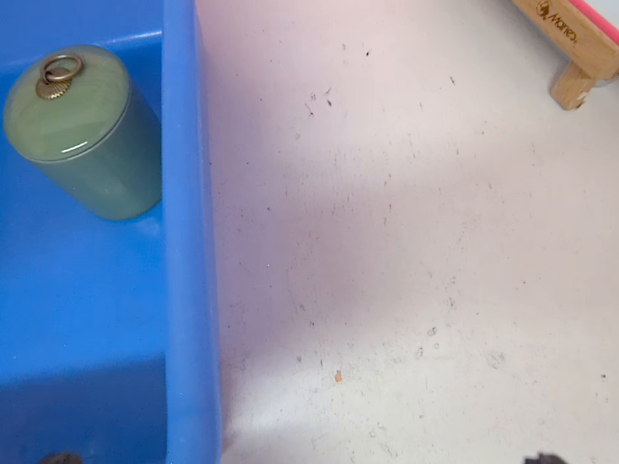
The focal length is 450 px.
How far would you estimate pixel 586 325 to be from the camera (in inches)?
10.80

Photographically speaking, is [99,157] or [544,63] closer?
[99,157]

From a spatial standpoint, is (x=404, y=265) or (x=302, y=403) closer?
(x=302, y=403)

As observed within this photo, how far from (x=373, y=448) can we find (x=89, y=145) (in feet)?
0.770

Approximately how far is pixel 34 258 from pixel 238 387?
183 mm

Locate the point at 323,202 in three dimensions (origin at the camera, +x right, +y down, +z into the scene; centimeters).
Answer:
(1.0, -2.0, 32.5)

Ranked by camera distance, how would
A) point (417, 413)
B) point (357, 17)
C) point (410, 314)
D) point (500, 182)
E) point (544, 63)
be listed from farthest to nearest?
point (357, 17)
point (544, 63)
point (500, 182)
point (410, 314)
point (417, 413)

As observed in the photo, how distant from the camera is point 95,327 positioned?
1.016ft

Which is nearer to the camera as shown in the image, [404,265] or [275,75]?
[404,265]

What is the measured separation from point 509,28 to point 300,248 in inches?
9.63

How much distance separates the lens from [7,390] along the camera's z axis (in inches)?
11.83

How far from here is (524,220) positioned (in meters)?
0.304

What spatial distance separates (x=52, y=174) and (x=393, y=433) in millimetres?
256

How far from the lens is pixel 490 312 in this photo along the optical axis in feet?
0.928

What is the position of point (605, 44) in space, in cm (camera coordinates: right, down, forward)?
(18.6, -11.0, 28.2)

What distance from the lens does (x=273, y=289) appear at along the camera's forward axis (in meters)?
0.304

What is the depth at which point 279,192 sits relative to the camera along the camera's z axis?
332 mm

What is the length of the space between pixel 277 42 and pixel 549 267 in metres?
0.271

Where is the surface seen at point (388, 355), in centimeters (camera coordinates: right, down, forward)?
(4.8, 7.1, 28.0)

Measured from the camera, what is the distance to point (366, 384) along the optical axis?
275 millimetres

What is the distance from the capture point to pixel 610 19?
290 mm

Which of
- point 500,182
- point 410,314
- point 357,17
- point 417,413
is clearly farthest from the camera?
point 357,17

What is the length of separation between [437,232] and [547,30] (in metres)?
0.152
